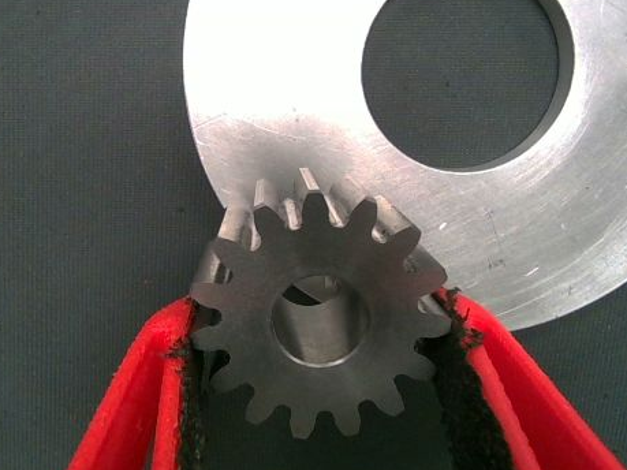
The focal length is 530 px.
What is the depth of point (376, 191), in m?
0.133
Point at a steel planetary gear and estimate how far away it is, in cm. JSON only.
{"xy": [302, 325], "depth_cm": 9.3}
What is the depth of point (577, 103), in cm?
12.7
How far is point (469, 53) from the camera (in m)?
0.132
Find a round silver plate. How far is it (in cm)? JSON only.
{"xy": [542, 230], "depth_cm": 13.3}
